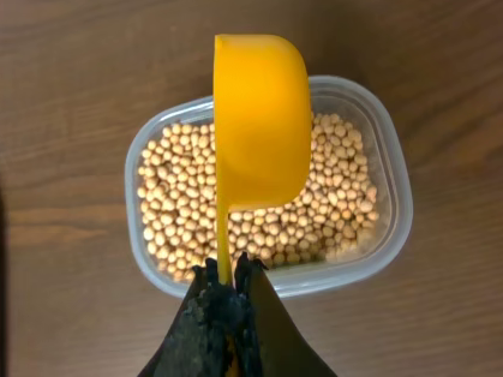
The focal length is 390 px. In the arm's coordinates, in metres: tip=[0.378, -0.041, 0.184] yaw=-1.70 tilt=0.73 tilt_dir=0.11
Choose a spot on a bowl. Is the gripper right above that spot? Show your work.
Bowl: at (340, 96)
Spot straight below the gripper: (265, 283)
Error right in the image: about 0.046 m
Error up in the image: about 0.104 m
Image right, in the arm's axes = (cos(yaw), sin(yaw)) = (cos(-1.70), sin(-1.70)) = (-0.129, -0.992)
Image up, in the arm's axes = (-sin(yaw), cos(yaw)) = (0.992, -0.129)
Move = error right * image right + error up * image up = 0.046 * (-0.129, -0.992) + 0.104 * (0.992, -0.129) = (0.097, -0.059) m
Target = tip + move = (0.378, -0.041) + (0.097, -0.059) = (0.475, -0.100) m
Length of the move = sqrt(0.097^2 + (-0.059)^2) = 0.114 m
Lined up (within 0.02 m)? 0.114 >= 0.02, so no
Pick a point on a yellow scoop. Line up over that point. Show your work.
Yellow scoop: at (263, 119)
Spot straight below the gripper: (265, 283)
Error right in the image: about 0.013 m
Error up in the image: about 0.045 m
Image right, in the arm's axes = (cos(yaw), sin(yaw)) = (cos(-1.70), sin(-1.70)) = (-0.129, -0.992)
Image up, in the arm's axes = (-sin(yaw), cos(yaw)) = (0.992, -0.129)
Move = error right * image right + error up * image up = 0.013 * (-0.129, -0.992) + 0.045 * (0.992, -0.129) = (0.043, -0.019) m
Target = tip + move = (0.378, -0.041) + (0.043, -0.019) = (0.421, -0.060) m
Length of the move = sqrt(0.043^2 + (-0.019)^2) = 0.047 m
Already lined up (within 0.02 m)? 0.047 >= 0.02, so no
